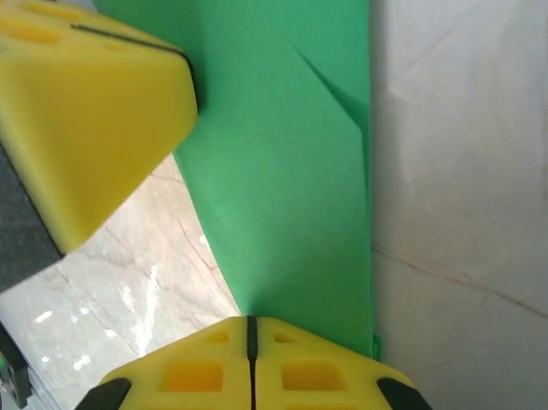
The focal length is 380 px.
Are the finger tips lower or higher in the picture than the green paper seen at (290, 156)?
lower

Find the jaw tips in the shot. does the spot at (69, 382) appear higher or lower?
lower

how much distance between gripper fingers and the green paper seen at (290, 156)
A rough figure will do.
about 0.05 m

